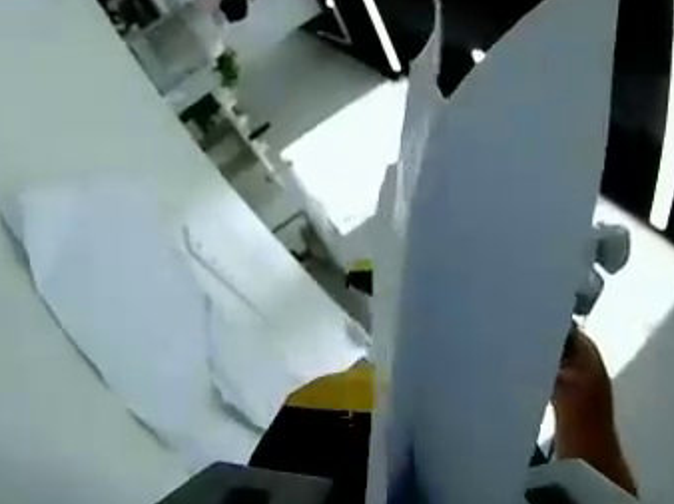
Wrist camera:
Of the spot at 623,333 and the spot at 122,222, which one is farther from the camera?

The spot at 623,333.

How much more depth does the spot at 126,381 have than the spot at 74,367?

0.04 m.

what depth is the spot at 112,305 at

0.31 m.

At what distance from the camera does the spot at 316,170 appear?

4.27 m.

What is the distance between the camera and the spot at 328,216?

3.68 m.

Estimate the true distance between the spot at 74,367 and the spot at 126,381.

0.05 m.

